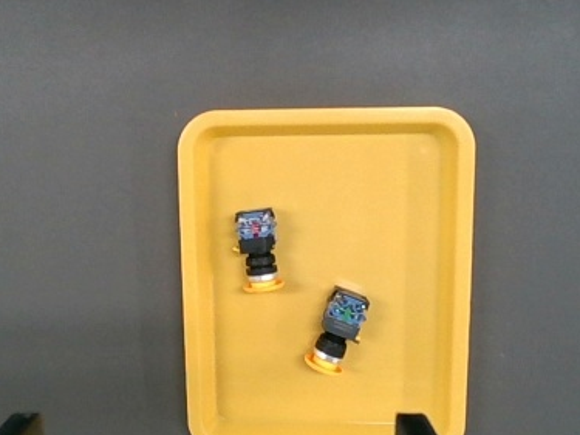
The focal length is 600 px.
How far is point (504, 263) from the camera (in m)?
0.57
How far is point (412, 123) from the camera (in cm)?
53.1
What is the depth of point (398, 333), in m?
0.58
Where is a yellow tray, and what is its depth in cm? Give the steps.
Pixel: (368, 186)
Opposite edges: (183, 284), (469, 284)
Span in pixels = 469 - 183 = 286 px
True span ≈ 26.4 cm
Depth = focal length × true span / span in pixels = 600 × 26.4 / 286 = 55.4 cm
